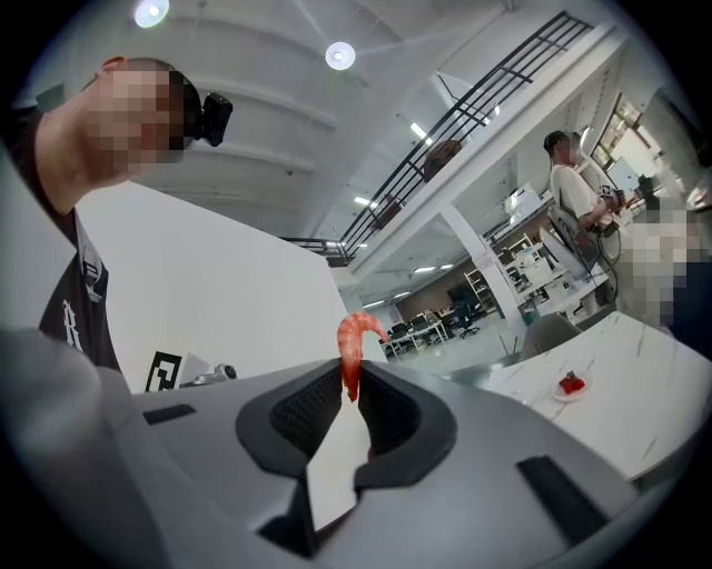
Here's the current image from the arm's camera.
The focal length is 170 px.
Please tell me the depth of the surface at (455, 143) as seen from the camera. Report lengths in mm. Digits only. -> 2014
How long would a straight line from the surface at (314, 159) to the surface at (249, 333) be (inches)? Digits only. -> 182.4
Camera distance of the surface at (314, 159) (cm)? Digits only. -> 379.6
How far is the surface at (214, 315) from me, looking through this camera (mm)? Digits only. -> 765
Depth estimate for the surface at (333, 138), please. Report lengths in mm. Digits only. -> 3411
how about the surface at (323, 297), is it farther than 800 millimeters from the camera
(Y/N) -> Y
